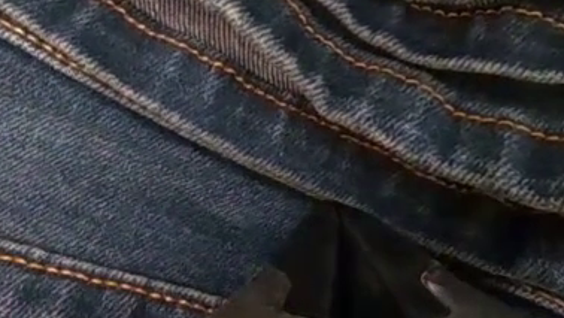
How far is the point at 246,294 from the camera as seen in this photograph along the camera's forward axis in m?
0.066

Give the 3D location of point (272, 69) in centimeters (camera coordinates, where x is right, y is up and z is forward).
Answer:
(-0.2, 2.2, 11.9)

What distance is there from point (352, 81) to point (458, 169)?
0.032 m

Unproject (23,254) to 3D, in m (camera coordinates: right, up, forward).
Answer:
(-0.062, -0.023, 0.118)

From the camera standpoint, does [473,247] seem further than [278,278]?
Yes

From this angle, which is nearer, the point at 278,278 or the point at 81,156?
the point at 278,278

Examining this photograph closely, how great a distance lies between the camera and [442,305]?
0.203 feet

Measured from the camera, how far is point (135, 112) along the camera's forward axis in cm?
12.5

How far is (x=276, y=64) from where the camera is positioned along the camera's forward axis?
4.61 inches

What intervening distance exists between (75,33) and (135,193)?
0.044 metres

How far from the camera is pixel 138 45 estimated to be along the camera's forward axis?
12.4 cm

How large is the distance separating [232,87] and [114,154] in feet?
0.114

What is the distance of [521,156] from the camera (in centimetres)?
10.8

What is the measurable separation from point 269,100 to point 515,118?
0.059 m

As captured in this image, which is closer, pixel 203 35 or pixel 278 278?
pixel 278 278

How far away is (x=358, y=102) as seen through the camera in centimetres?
11.4

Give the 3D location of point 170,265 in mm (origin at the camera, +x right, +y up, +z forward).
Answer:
(-27, -26, 121)

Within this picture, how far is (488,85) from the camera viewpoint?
11.5cm

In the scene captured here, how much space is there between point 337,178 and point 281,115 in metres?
0.021

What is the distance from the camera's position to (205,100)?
0.401 ft

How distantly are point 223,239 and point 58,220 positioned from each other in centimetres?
4.1
